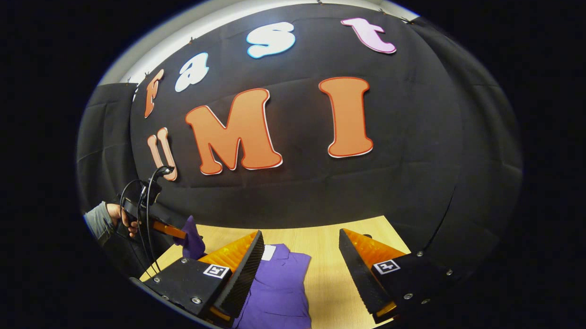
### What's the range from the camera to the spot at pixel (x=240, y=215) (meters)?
Looks like 0.657m.

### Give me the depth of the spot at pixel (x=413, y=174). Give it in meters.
0.480m from the camera.

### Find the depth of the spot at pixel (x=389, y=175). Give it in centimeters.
50.2cm from the camera.

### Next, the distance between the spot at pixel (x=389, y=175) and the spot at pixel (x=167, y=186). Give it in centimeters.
Around 108.8cm, point to point.

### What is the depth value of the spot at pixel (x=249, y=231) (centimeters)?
That's 68.3cm.

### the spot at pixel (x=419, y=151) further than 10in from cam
Yes.

